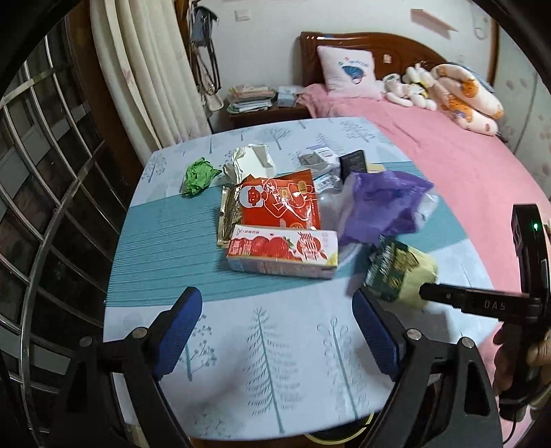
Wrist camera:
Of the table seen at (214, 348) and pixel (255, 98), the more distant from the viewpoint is pixel (255, 98).
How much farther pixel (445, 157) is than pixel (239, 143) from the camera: 16.3cm.
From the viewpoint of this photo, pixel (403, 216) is 25.5cm away.
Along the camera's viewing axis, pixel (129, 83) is 40.4cm out.
